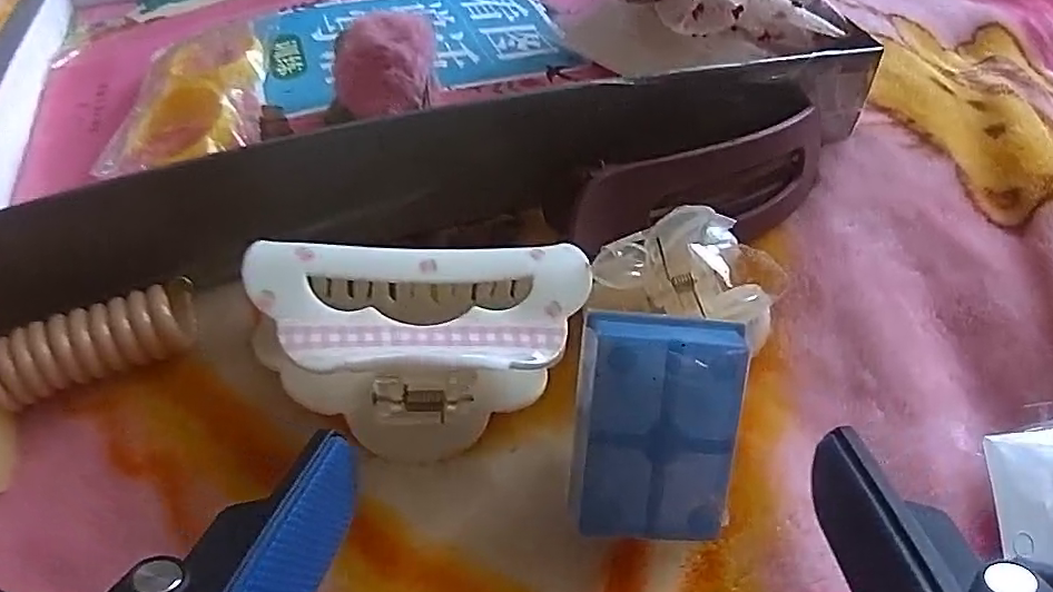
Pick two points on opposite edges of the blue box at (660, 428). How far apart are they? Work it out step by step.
Physical size ≈ 3.0 cm
Edge pixels: (576, 422), (737, 434)
Apparent size = √((737 − 576)² + (434 − 422)²) = 161 px
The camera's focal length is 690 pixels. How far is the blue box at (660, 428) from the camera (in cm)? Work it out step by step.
Distance from the camera = focal length × physical size ÷ apparent size = 690 × 3.0 ÷ 161 = 12.9 cm
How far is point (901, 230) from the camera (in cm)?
20.9
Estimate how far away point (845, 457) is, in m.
0.099
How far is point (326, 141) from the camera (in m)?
0.143
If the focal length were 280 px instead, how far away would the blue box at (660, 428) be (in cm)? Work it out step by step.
Distance from the camera = focal length × physical size ÷ apparent size = 280 × 3.0 ÷ 161 = 5.2 cm
